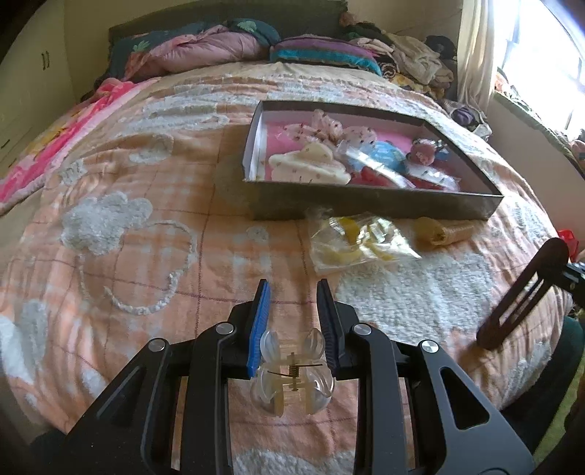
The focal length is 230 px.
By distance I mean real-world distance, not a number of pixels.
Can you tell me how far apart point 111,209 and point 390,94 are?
785 millimetres

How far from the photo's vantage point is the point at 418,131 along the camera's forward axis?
13.34 inches

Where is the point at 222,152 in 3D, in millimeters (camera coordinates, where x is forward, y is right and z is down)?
(254, -85, -98)

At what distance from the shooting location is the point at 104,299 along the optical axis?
0.12 metres

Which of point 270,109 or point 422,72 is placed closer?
point 270,109

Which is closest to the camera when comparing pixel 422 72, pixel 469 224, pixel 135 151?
pixel 469 224

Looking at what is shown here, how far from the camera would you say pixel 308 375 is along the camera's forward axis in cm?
8.6

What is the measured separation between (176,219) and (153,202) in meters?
0.04

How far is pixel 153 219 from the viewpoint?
17.8 centimetres

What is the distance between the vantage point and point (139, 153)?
0.25 m

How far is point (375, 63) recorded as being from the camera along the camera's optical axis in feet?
3.12

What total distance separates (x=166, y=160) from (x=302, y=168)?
17.7cm

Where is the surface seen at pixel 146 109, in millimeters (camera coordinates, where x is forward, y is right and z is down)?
(404, -357, -301)

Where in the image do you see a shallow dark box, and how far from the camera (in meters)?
(365,205), 0.176 meters

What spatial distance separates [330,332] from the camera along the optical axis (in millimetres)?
80

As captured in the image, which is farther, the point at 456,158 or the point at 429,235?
the point at 456,158

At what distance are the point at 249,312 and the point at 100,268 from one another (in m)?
0.15

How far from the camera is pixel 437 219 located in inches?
7.94
